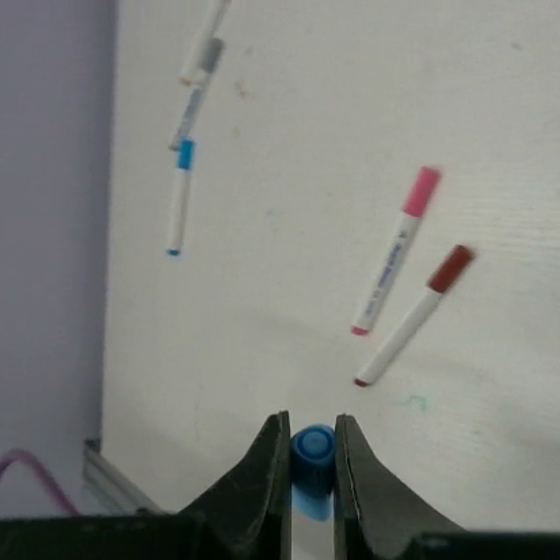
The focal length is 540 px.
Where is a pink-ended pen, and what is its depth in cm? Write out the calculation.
Location: (426, 179)
Edges: (359, 334), (432, 167)
Apparent size = sqrt((432 - 359)^2 + (334 - 167)^2) = 182 px
True size ≈ 12.1 cm
Depth = focal length * true size / apparent size = 540 * 12.1 / 182 = 35.9 cm
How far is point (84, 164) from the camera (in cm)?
72.4
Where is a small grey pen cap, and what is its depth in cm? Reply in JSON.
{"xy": [216, 46], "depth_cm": 51.4}
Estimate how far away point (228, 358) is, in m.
0.514
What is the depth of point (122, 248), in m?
0.689
